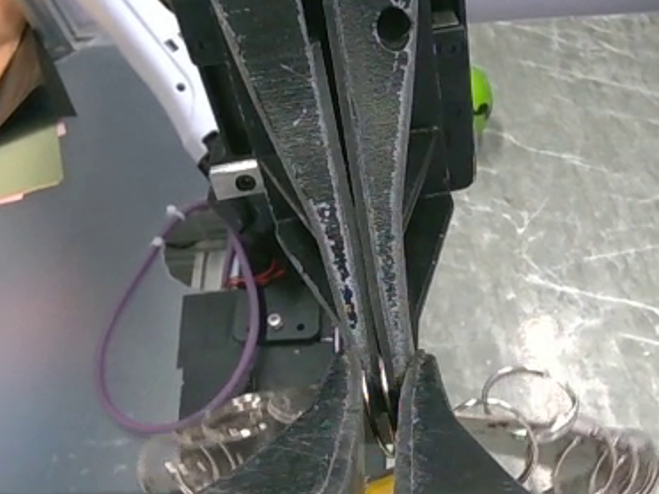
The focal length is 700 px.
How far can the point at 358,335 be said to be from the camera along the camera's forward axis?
0.145m

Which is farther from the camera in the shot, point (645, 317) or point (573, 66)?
point (573, 66)

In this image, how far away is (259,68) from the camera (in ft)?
0.501

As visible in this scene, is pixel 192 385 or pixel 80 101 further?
pixel 80 101

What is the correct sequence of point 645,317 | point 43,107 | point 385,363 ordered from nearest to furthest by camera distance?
point 385,363
point 645,317
point 43,107

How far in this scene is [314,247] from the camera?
185 millimetres

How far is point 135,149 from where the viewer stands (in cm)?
69.2

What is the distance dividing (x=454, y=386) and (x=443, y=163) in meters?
0.360

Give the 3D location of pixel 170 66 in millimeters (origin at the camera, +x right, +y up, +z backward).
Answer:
(-101, 116, -469)

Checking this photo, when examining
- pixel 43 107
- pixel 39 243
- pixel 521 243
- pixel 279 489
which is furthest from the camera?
pixel 43 107

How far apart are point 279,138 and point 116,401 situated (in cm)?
45.5

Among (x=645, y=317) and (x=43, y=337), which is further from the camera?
(x=43, y=337)

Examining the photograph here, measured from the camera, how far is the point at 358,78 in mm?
150

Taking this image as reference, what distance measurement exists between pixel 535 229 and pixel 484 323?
0.100m

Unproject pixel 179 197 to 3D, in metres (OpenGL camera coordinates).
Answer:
(-0.134, 0.044, -0.654)

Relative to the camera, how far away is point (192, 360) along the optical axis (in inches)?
22.14

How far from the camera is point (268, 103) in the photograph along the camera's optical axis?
0.153 m

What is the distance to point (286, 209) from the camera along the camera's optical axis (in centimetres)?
19.5

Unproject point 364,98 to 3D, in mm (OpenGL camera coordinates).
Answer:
(8, 31, -150)

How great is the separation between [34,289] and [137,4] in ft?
0.922

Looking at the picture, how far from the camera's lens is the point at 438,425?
0.325 feet

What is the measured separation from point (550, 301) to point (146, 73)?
344 millimetres

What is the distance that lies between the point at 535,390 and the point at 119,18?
15.20 inches
